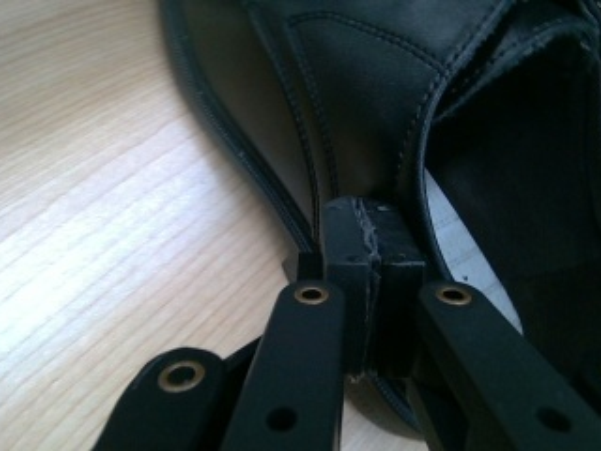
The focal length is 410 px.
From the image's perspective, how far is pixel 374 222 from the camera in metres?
0.098

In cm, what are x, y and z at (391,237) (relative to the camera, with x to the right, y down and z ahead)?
(2.1, 0.3, 9.1)

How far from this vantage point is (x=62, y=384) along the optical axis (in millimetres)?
135

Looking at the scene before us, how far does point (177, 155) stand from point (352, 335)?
11.3 cm

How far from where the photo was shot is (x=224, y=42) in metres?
0.151

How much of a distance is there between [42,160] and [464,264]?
0.591 feet

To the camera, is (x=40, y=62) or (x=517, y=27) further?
(x=40, y=62)

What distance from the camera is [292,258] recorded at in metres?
0.167

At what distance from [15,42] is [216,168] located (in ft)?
0.288

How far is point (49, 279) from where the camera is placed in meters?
0.142

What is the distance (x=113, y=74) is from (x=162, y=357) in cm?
14.1

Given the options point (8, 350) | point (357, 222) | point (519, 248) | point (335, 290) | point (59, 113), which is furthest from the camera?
point (519, 248)

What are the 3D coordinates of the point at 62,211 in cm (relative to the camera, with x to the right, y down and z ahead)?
(-8.5, -0.5, 14.8)

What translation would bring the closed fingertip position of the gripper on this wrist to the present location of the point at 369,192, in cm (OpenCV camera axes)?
(0.5, -1.1, 0.4)

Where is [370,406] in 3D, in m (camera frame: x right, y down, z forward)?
(0.028, 0.072, 0.161)

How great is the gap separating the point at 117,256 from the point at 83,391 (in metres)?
0.046

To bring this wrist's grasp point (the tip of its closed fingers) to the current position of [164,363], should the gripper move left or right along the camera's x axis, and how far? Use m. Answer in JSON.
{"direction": "left", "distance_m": 0.035}

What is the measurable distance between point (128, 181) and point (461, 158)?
0.467ft

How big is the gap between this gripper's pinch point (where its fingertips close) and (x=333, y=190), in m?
0.022

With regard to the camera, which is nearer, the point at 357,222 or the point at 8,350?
the point at 357,222

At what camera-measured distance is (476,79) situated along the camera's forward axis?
0.331ft

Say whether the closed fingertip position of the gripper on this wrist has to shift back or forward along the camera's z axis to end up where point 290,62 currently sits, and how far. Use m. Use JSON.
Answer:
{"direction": "forward", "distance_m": 0.021}

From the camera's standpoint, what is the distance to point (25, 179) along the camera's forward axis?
14.7 centimetres

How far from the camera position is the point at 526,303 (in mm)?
186

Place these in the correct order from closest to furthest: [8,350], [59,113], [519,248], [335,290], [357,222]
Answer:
[335,290] → [357,222] → [8,350] → [59,113] → [519,248]

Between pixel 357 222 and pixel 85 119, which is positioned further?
pixel 85 119

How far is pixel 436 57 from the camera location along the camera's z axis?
0.094 meters
